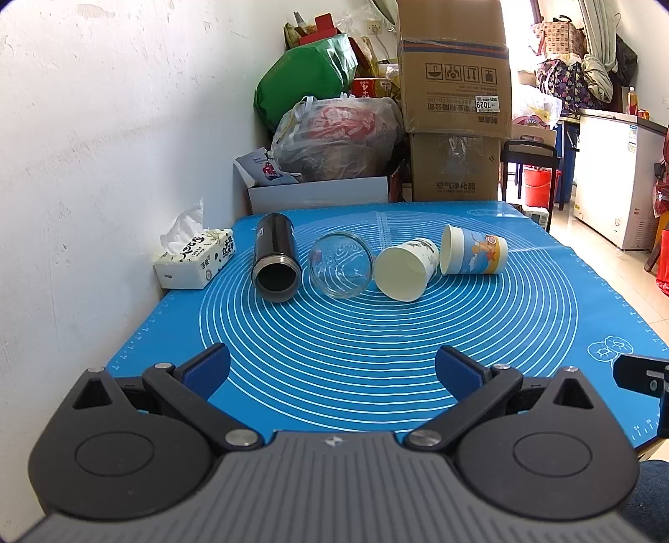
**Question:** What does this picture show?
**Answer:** A black gripper faces a blue mat holding a black flask, a clear glass, two paper cups and a tissue box, with cardboard boxes and bags behind.

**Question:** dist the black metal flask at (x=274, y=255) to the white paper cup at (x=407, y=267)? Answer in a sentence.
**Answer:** Measured point to point, the black metal flask at (x=274, y=255) and the white paper cup at (x=407, y=267) are 16.4 centimeters apart.

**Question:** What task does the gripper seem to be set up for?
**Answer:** Handling cups on a table

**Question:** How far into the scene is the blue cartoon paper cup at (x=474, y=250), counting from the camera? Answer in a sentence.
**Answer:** The estimated depth of the blue cartoon paper cup at (x=474, y=250) from the camera is 38.2 centimeters.

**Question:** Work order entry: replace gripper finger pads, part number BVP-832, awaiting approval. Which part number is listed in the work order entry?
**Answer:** The part number listed is BVP-832.

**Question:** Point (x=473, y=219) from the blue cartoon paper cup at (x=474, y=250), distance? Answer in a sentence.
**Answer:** The blue cartoon paper cup at (x=474, y=250) lies at a distance from point (x=473, y=219) of about 26.6 centimeters.

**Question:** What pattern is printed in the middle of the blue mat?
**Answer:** It has white concentric circles.

